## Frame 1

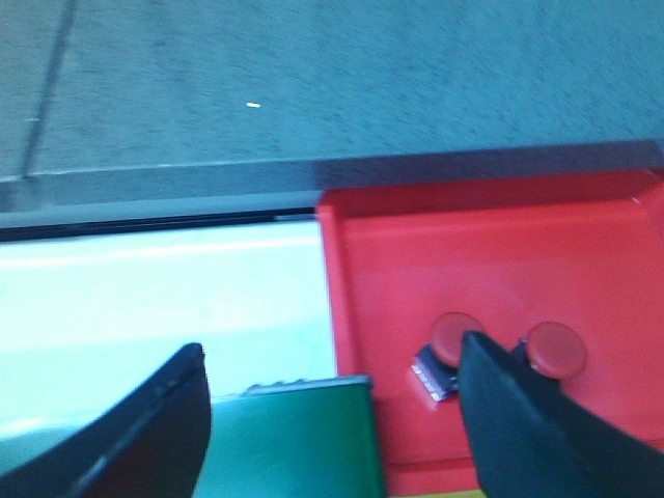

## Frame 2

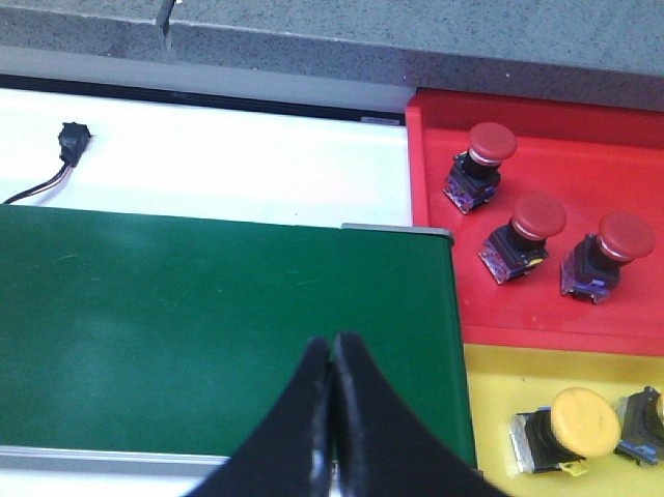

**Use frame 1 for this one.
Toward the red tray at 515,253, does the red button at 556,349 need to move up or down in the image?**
up

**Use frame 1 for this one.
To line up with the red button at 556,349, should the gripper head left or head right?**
right

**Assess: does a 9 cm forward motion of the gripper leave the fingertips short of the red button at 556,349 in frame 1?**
yes

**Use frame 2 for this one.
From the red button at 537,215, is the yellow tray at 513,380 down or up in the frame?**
down

